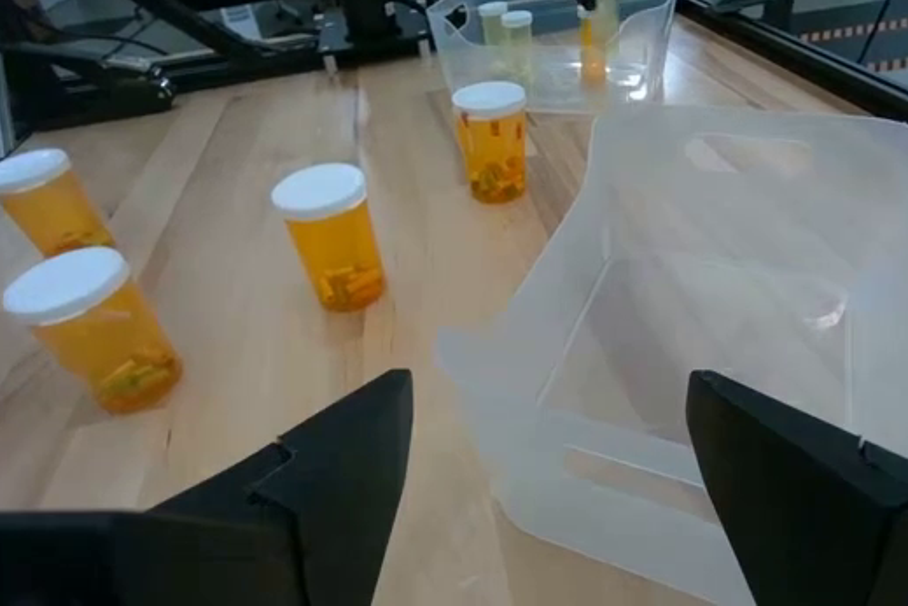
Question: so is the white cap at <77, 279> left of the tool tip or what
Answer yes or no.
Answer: yes

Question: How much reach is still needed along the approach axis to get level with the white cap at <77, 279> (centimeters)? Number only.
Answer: 12.2

